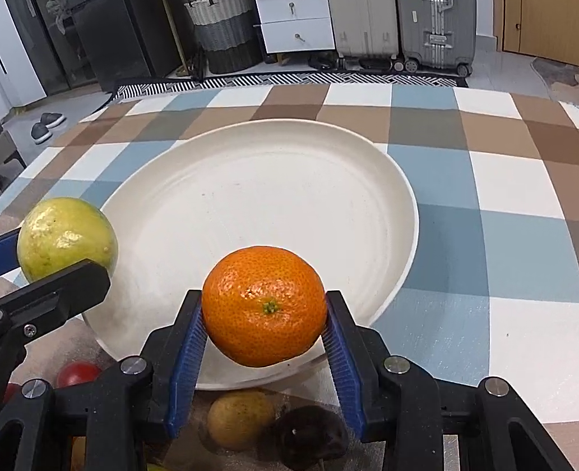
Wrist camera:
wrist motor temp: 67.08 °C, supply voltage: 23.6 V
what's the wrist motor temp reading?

The wrist motor temp is 67.08 °C.

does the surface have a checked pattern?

Yes, it's checked.

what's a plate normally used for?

It's used for serving or holding food.

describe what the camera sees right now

A dark gripper is holding an orange citrus fruit over a white plate on a checked surface, with other small round fruits nearby.

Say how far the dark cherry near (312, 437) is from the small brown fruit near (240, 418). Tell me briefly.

~1.1 in

